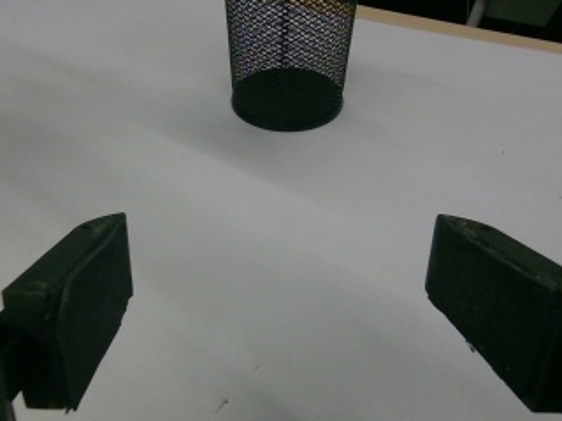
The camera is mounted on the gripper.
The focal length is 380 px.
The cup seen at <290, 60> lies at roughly 22.6 centimeters from the camera.
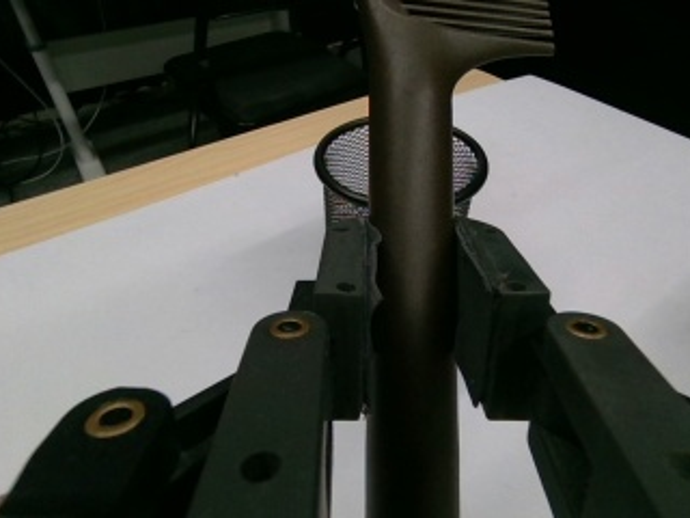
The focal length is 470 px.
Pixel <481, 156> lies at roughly 24.3 centimeters from the camera.
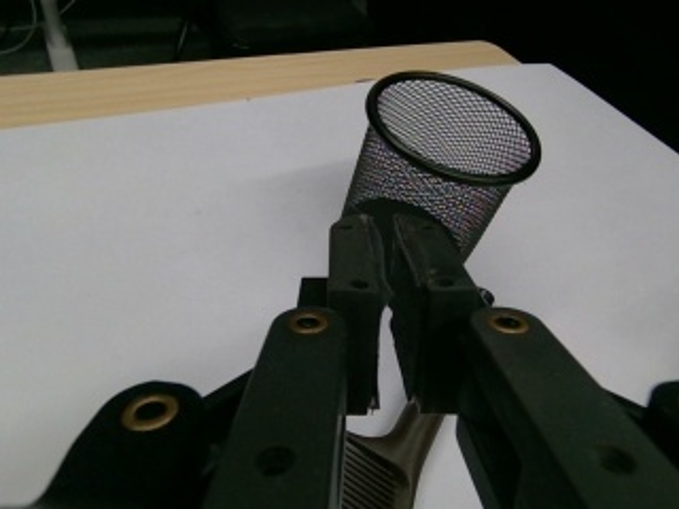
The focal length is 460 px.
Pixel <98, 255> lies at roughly 25.3 centimeters from the camera.
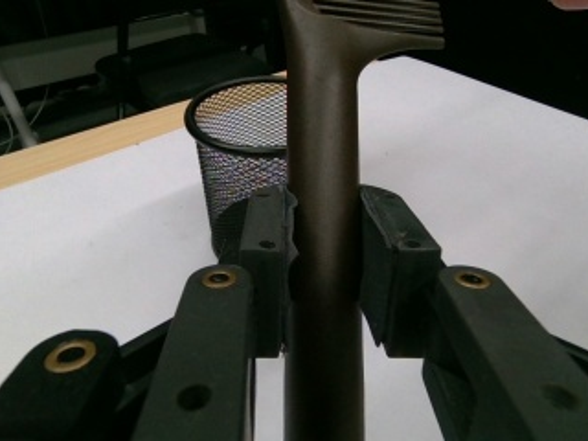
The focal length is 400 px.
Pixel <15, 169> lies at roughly 38.3 centimeters from the camera.
